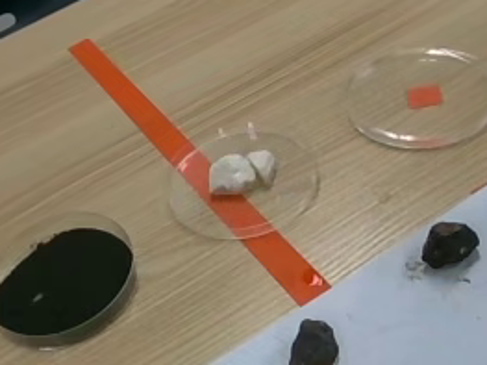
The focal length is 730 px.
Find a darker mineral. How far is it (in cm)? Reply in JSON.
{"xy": [315, 351], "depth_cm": 33.1}
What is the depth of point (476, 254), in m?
0.365
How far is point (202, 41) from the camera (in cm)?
54.7
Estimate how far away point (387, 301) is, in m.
0.358
